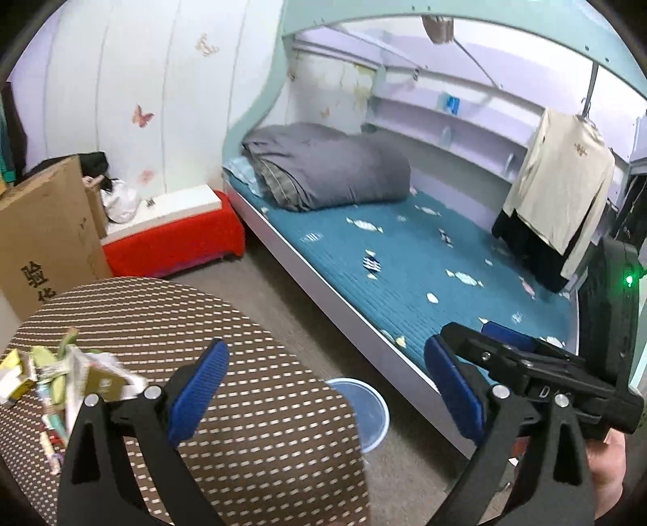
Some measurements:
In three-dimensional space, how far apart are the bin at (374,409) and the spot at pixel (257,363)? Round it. 59 centimeters
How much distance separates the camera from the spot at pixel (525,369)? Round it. 8 centimeters
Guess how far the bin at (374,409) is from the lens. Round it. 67 centimeters
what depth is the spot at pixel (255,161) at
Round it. 119 centimeters
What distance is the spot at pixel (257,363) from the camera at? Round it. 24 centimeters
